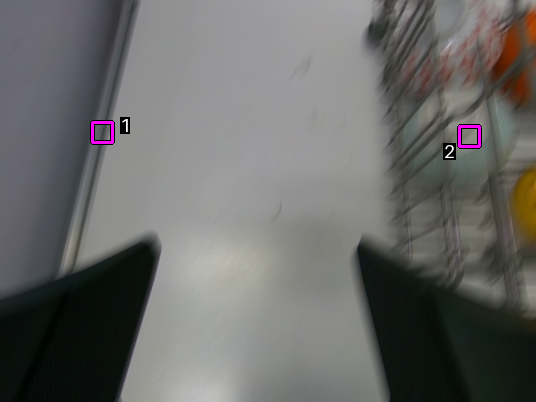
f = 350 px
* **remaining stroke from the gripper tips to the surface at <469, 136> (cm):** 17.7
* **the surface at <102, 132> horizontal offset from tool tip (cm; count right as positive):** -21.7
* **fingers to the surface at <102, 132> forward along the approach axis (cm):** 28.0
